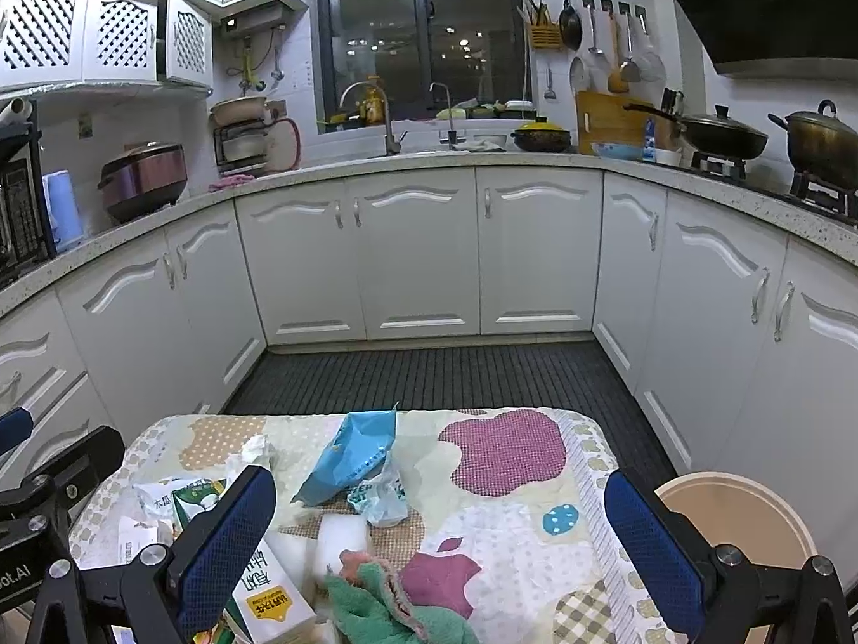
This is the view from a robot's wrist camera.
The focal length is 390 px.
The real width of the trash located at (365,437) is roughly 4 cm.
